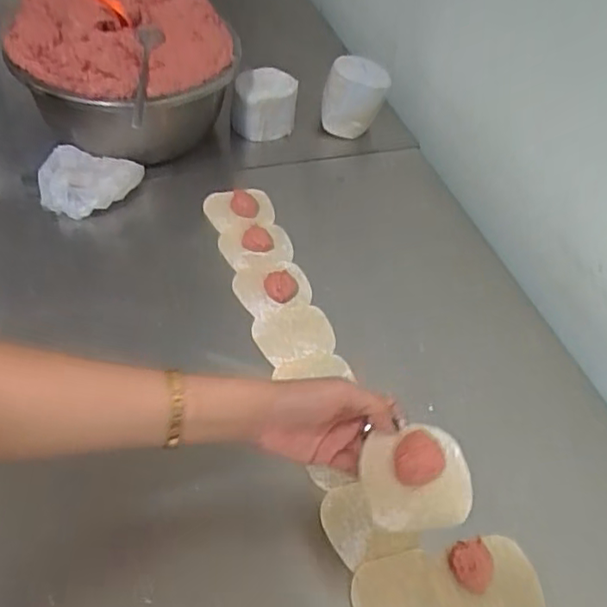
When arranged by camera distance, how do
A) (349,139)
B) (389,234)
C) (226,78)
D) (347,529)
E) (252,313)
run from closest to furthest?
(347,529), (252,313), (226,78), (389,234), (349,139)

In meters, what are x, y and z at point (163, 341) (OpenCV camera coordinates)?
(-0.152, 0.042, 0.643)

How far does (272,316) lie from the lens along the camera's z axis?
0.662 m

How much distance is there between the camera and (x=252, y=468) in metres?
0.539

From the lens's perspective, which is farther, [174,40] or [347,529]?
[174,40]

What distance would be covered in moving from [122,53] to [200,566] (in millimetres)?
568

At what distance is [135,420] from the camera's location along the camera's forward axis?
1.300 feet

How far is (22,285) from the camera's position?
670 mm

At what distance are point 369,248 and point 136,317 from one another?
1.042 feet

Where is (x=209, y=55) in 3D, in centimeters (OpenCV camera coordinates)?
(-11.7, -30.9, 74.5)

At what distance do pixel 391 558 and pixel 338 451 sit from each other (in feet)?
0.389

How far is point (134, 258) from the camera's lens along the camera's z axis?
0.724 m

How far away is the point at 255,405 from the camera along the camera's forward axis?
0.422 meters

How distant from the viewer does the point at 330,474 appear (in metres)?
0.549

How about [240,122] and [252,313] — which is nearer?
[252,313]

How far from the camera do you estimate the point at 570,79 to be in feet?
2.913

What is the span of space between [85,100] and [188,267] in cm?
22.3

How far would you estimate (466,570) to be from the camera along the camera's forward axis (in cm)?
49.1

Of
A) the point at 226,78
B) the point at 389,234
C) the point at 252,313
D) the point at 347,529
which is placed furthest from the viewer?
the point at 389,234

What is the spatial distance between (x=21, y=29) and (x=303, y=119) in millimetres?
387

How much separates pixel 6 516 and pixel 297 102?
639 mm

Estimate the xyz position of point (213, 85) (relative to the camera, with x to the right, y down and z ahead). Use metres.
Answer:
(-0.107, -0.257, 0.705)

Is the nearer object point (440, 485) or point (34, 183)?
point (440, 485)
